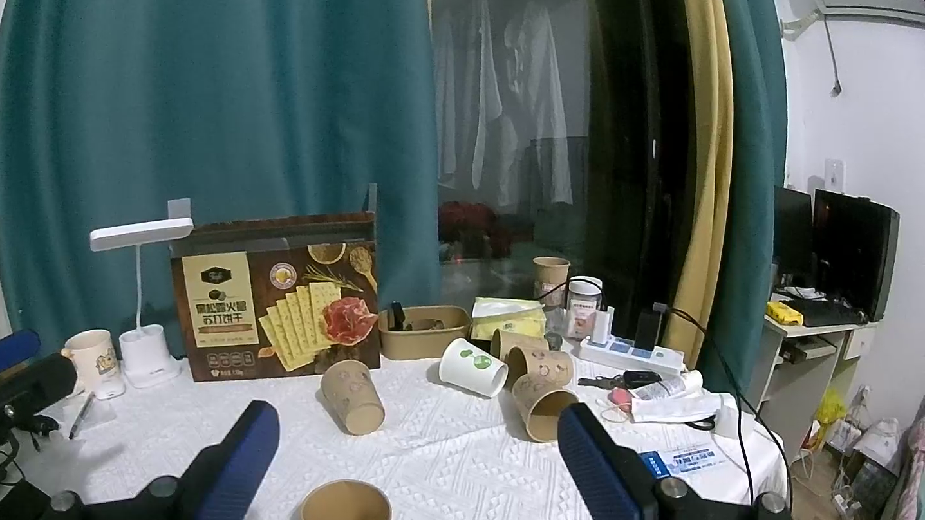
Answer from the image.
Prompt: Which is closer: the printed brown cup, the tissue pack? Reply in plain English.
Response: In the depth comparison of the printed brown cup and the tissue pack, the closer one is the printed brown cup.

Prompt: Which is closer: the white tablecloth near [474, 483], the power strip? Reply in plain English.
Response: In the depth comparison of the white tablecloth and the power strip, the closer one is the white tablecloth.

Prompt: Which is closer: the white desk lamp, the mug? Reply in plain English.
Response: In the depth comparison of the white desk lamp and the mug, the closer one is the mug.

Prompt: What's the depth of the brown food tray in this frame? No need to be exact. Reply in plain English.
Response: Judging by eye, the brown food tray is 69 centimeters from the camera.

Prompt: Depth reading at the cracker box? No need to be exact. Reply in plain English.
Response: The cracker box has a depth from the camera of 60 centimeters.

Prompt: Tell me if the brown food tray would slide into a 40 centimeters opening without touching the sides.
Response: yes

